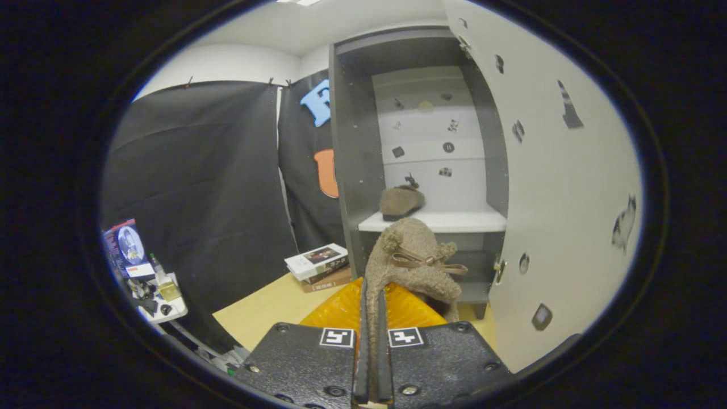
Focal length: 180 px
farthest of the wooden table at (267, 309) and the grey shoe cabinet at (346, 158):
the wooden table
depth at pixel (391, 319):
0.085 m
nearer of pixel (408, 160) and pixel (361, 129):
pixel (361, 129)
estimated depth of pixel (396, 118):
0.586 m
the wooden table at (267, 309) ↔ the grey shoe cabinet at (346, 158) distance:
0.657 m
